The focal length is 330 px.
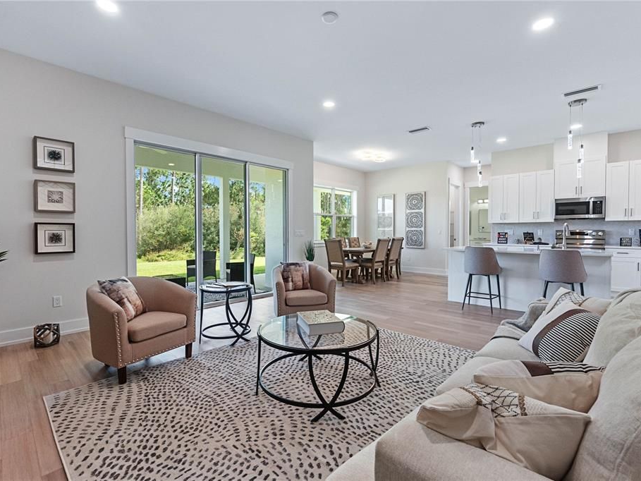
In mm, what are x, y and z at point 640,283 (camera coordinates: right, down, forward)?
(5226, 697, 5469)

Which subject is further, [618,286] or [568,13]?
[618,286]

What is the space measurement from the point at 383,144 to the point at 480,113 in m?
2.16

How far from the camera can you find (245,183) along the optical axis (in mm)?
5436

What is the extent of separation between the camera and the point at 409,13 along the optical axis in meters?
2.70

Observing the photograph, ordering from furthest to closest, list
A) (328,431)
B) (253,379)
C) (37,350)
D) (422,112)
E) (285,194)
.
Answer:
1. (285,194)
2. (422,112)
3. (37,350)
4. (253,379)
5. (328,431)

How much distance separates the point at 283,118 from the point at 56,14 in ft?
9.84

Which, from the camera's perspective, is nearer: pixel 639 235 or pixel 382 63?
pixel 382 63

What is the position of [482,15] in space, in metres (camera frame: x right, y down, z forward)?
(1.33, -1.86, 2.72)

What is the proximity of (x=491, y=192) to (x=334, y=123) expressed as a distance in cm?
403

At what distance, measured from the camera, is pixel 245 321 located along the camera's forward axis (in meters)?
4.10

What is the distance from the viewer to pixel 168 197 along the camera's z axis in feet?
14.8

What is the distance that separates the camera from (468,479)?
0.74 m

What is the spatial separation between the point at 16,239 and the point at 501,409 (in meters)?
4.33

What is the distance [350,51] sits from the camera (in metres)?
3.26

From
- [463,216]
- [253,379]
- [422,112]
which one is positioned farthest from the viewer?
[463,216]

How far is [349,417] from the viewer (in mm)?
2048

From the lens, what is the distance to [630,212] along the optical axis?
576 centimetres

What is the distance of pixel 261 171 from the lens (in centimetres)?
571

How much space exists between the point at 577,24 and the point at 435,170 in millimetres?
5869

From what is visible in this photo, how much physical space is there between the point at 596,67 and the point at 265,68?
11.8ft

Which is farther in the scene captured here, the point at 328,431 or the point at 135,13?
the point at 135,13

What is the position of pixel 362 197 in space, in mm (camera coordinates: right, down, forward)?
(1279, -1330, 10034)
